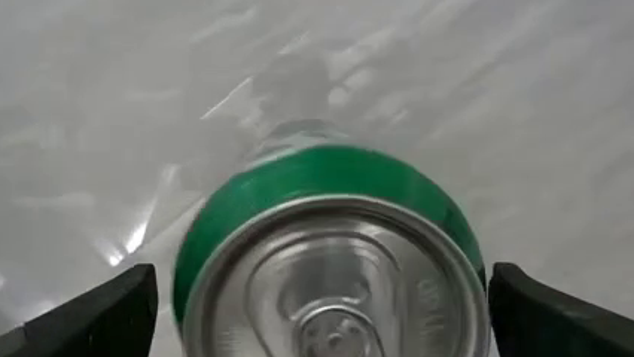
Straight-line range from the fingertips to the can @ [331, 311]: 1.2 cm.
